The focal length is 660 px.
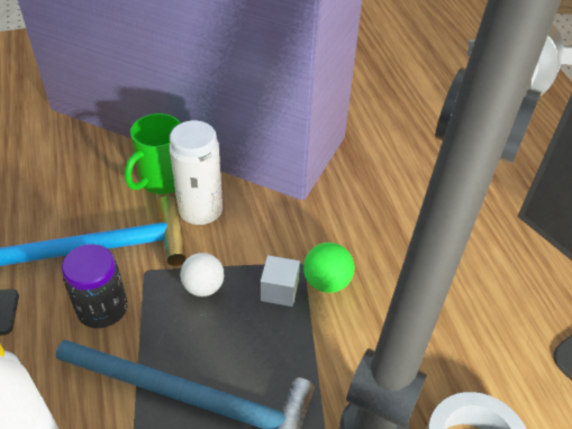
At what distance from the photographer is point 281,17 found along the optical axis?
2.594 feet

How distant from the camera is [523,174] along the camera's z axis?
3.442 ft

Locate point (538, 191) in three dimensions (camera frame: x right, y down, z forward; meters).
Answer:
(0.315, -0.028, 0.832)

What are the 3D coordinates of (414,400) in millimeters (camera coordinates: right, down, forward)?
(122, 177, 624)

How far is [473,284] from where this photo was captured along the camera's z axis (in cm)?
90.2

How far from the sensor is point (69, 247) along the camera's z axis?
2.946ft

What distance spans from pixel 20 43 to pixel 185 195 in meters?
0.58

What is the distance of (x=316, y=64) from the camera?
827mm

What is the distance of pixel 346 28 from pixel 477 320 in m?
0.42

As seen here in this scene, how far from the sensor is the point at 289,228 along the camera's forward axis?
0.96 m

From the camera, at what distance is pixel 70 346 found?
0.79m

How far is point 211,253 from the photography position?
92.5cm

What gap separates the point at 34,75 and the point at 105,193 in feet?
1.11

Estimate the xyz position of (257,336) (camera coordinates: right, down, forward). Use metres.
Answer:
(-0.036, 0.155, 0.837)

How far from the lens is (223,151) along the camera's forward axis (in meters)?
1.00
